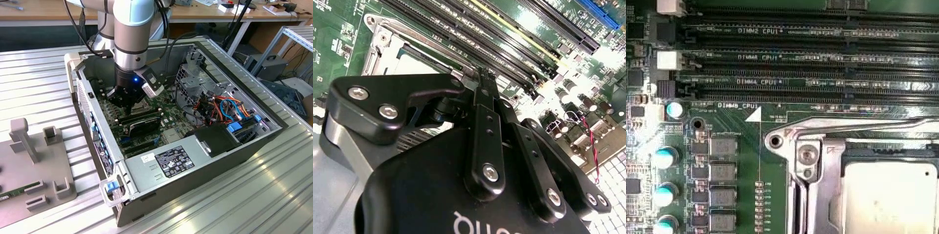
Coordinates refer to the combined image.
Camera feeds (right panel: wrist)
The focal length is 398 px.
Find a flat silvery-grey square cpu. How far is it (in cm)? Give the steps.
Pixel: (890, 206)
Edge pixels: (843, 212), (937, 212)
Apparent size = 937 - 843 = 94 px
Real size ≈ 3.9 cm
Distance = focal length * real size / apparent size = 398 * 3.9 / 94 = 16.5 cm
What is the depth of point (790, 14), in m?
0.16
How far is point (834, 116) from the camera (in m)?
0.17
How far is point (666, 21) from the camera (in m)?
0.15
